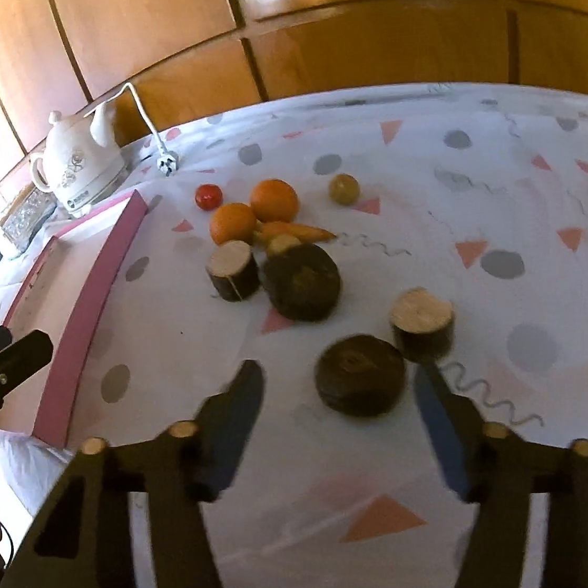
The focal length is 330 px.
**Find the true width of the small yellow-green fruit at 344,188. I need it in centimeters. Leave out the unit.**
2.6

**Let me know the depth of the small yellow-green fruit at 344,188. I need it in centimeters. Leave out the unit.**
25.7

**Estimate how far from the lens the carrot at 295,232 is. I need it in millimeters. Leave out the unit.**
237

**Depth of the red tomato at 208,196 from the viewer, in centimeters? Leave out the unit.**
29.2

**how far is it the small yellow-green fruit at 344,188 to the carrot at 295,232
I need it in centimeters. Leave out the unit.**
5.7

